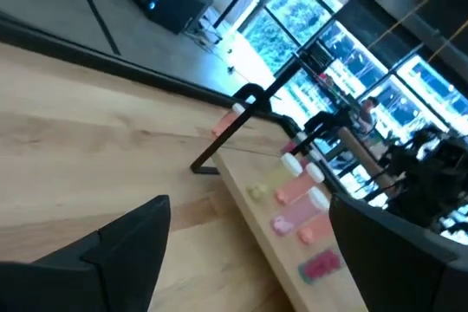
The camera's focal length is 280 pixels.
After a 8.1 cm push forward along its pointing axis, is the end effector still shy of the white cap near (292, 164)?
Yes
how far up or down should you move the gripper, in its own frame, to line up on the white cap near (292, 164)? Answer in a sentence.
For the arm to point straight at the white cap near (292, 164), its up/down shift in the gripper frame is 5.3 cm down.
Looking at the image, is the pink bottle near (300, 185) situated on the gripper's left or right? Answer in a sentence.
Relative to my fingers, the pink bottle near (300, 185) is on my right.
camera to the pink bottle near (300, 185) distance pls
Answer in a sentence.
Along the camera's viewing axis, the pink bottle near (300, 185) is 35.3 cm out.
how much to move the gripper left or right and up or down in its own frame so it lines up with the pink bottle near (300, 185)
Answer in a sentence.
The alignment correction needed for the pink bottle near (300, 185) in the end effector's frame is 8.4 cm right and 9.6 cm down.
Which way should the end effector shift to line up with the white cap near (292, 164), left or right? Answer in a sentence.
With the gripper as reference, the white cap near (292, 164) sits to the right.
